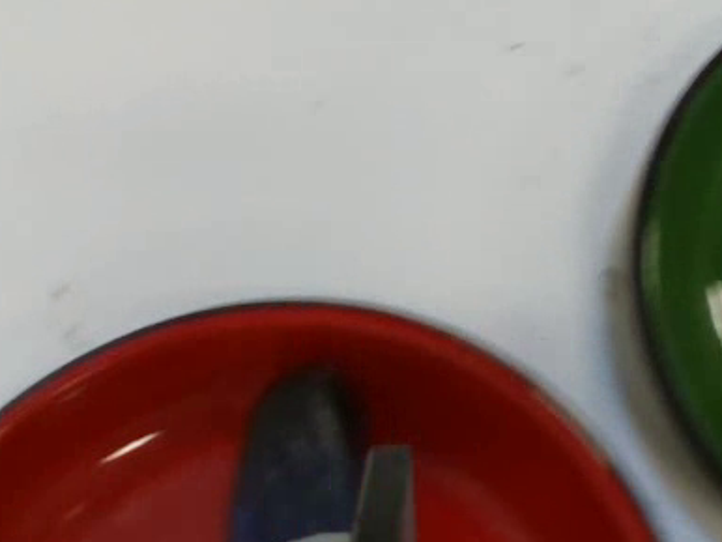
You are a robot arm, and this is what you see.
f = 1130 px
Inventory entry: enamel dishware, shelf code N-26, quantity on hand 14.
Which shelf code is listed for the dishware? N-26
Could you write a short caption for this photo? Two glossy enamel-style dishes sit on a white surface, seen close up and slightly blurred.
Which has the larger distance to the camera, the point at [367, 154] or the point at [296, 458]? Reply in plain English. The point at [367, 154] is farther.
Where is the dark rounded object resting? It is in the red dish.
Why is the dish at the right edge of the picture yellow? It isn't yellow; it's green.
